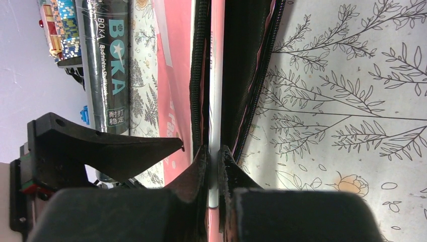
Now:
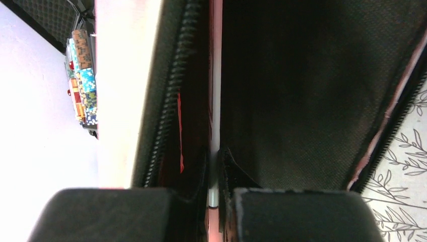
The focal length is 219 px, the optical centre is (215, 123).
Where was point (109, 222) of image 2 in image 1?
on the gripper
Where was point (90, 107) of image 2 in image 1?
[68, 37]
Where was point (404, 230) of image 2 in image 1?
[371, 142]
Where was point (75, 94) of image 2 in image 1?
[49, 23]
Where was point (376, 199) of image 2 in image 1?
[353, 116]
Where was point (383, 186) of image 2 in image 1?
[361, 103]
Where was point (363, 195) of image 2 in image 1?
[341, 114]
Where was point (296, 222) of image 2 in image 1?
on the gripper
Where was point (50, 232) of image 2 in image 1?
on the gripper
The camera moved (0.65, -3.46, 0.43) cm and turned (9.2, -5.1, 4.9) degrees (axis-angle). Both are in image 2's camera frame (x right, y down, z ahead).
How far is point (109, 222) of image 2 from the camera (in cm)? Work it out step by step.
In image 1: it moves with the camera, so can't triangulate
Depth: about 3.1 cm
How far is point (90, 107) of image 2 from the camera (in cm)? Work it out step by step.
In image 1: (68, 37)
Lens distortion: small
Corrected for the turn = (68, 37) rotated by (-9.2, 5.1, -4.9) degrees = (95, 89)
Shift in y = 89 - 107 = -18 px
Pixels from centre = 89 - 123 = -34 px
Depth = (focal length * move down - pixels from centre * move ahead) / shift = (219 * (-3.46) - (-34) * 0.43) / (-18) = (-757.74 - (-14.62)) / (-18) = -743.12 / (-18) = 41.3 cm
